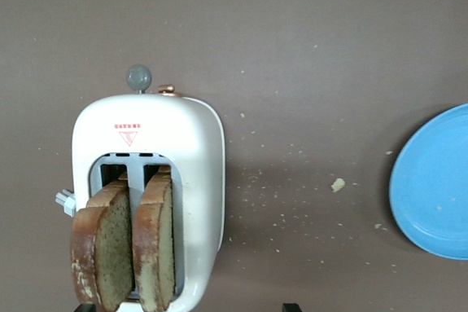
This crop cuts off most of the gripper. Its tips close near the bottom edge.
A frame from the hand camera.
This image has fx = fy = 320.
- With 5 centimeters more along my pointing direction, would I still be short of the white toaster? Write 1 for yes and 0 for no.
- 1
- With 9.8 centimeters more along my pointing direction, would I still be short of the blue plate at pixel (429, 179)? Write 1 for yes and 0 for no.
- 1
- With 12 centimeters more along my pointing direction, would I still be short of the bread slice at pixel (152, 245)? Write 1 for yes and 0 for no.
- 0
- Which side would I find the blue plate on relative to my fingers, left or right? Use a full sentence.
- In the photo, the blue plate is found to the right of the gripper.
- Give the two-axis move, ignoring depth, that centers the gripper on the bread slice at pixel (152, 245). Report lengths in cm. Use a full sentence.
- Lining up the fingers on the bread slice at pixel (152, 245) means moving them 3.1 centimeters to the left and 1.7 centimeters up.
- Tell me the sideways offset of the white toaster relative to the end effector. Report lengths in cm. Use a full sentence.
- The lateral move that lines the hand up with the white toaster is 6.0 centimeters to the left.
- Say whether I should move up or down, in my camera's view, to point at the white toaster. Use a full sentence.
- To point right at the white toaster, the image-frame shift for the gripper is up.
